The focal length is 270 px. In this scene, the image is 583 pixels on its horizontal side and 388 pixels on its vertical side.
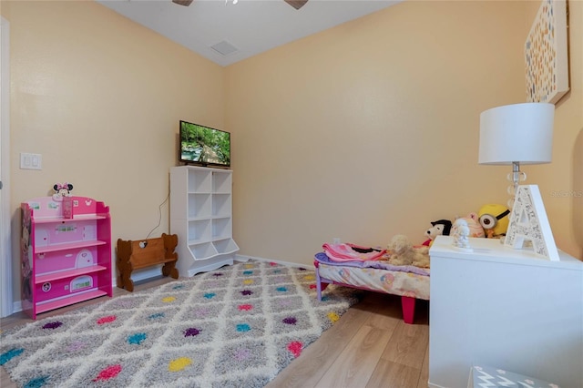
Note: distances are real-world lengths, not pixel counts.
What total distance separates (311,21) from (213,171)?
1960 mm

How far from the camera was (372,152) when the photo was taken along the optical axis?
2635 millimetres

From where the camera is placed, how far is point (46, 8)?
6.95ft

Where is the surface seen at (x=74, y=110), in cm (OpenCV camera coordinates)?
(-188, -72, 230)

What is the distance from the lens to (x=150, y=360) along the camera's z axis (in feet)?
4.52

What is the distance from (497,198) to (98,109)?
11.6 feet

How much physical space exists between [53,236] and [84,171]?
585 mm

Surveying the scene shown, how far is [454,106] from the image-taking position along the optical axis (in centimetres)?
226

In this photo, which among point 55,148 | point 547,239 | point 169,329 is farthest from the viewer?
point 55,148

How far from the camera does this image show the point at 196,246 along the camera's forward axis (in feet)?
10.3

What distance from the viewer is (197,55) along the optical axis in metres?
3.32

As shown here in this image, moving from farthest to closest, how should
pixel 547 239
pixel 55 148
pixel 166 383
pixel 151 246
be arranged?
pixel 151 246 → pixel 55 148 → pixel 166 383 → pixel 547 239

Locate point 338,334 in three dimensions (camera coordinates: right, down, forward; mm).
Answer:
(293, 880, 1659)

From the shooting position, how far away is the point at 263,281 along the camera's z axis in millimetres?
2594

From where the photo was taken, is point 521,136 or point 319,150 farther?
point 319,150

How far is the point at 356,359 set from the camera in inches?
55.7

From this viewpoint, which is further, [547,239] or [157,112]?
[157,112]

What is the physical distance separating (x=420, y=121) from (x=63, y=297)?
3385mm

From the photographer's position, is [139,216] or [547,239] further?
[139,216]

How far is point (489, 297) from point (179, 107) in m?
3.29

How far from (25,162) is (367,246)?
9.69ft

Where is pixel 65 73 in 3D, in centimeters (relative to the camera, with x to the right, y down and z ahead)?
(-191, -102, 224)

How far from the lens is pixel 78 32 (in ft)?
7.59
